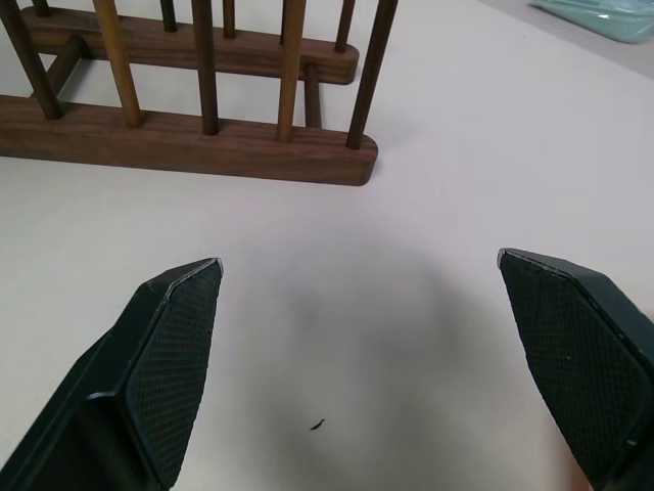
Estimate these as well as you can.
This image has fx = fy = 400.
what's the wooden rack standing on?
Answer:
A plain white surface.
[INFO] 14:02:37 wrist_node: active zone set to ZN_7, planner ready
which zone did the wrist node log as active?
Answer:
The log gives the active zone as ZN_7.
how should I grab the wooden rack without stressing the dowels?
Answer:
Grip it by one of the thick base rails rather than the thin dowels.
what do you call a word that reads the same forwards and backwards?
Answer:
A palindrome.
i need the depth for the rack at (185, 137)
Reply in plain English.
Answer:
The camera sees the rack at (185, 137) at a depth of 0.193 m.
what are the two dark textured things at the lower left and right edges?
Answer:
They're the gripper's own fingers, with textured pads on the inside.
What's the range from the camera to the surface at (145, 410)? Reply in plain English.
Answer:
The camera is separated from the surface at (145, 410) by 0.062 m.
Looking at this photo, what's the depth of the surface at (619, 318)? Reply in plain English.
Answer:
In this image, the depth of the surface at (619, 318) is roughly 0.064 m.
